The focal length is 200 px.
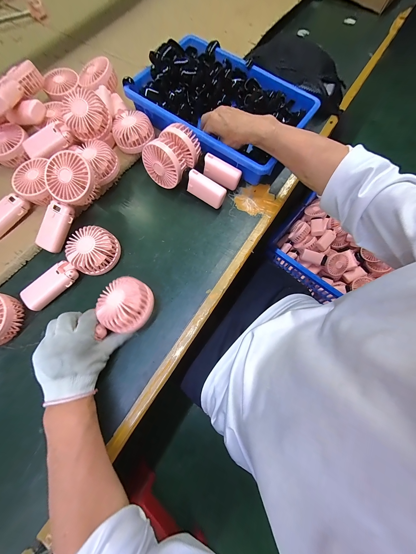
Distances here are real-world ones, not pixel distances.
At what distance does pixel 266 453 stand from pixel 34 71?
831 mm

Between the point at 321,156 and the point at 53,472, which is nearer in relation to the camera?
the point at 53,472

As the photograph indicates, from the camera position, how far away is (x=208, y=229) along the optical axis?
42.1 cm

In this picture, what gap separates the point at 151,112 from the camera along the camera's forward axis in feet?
1.44

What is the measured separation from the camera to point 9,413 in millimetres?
330

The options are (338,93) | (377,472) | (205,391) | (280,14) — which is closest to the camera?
(377,472)

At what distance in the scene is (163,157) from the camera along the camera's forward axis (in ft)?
1.28

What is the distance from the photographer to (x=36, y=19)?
2.116 feet

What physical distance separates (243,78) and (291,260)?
0.53 metres

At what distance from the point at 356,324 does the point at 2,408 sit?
54.9 centimetres

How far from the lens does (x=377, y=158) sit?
0.31 m

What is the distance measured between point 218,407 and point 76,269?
378 millimetres

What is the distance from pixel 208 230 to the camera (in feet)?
1.38

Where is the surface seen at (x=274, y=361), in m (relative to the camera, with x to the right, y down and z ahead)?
(0.113, 0.145, 0.350)

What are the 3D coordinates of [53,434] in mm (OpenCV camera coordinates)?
(-191, 196, 254)

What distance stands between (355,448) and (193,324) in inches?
9.80

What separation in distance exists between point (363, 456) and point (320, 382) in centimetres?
8.6

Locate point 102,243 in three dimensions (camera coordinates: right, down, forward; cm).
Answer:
(-18.8, -6.0, 36.4)

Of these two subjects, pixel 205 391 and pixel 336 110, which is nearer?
pixel 205 391

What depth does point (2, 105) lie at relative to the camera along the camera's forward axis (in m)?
0.38

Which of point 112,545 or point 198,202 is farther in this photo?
point 198,202

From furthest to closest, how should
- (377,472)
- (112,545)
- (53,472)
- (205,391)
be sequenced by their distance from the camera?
1. (205,391)
2. (53,472)
3. (112,545)
4. (377,472)

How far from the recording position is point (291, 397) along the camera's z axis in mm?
268
